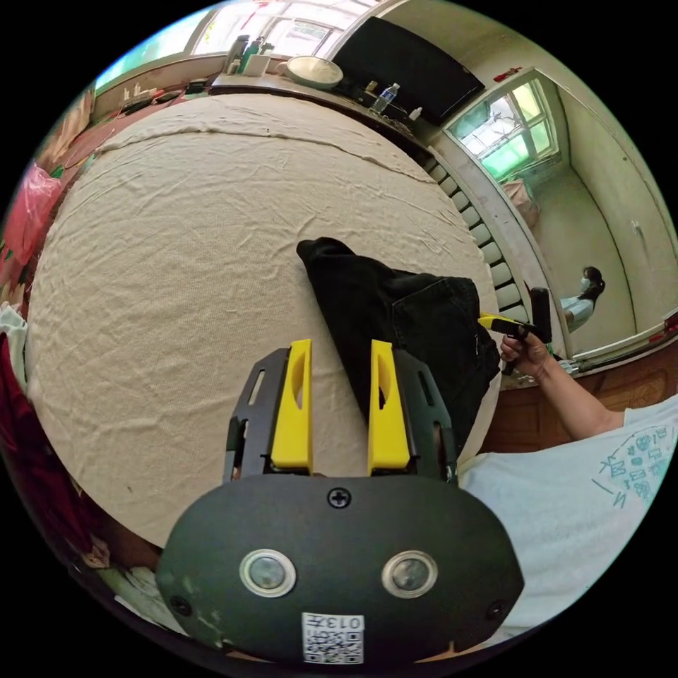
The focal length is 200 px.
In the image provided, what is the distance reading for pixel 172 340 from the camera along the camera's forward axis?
0.174 meters

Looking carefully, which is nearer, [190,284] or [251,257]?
[190,284]

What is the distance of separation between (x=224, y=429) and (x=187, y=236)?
0.254m

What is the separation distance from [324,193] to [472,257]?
683mm

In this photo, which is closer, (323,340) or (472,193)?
(323,340)

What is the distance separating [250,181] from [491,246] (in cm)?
143.0

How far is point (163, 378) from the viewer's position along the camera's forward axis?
162 millimetres

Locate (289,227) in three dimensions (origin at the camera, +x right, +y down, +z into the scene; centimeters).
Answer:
(-8.3, -19.0, 28.1)

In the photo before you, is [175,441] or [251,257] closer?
[175,441]

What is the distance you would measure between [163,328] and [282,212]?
251 millimetres

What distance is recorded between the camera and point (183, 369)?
6.93 inches

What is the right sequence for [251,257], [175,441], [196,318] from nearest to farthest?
1. [175,441]
2. [196,318]
3. [251,257]

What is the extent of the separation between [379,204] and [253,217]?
0.329 meters

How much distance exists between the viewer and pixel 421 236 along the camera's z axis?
48.3 cm

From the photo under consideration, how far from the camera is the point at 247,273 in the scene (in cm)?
23.4

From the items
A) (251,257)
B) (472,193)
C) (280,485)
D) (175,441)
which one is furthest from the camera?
(472,193)

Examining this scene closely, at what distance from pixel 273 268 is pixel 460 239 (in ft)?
2.567

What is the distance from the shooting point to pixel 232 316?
0.214m

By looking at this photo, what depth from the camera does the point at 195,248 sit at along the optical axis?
8.02 inches

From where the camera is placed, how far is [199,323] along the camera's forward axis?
7.61 inches

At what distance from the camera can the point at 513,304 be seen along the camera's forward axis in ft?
3.266

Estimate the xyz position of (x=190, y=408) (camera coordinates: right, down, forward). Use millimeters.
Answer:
(-162, 68, 170)

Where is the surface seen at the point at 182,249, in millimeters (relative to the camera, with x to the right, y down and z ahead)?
(-209, -126, 194)
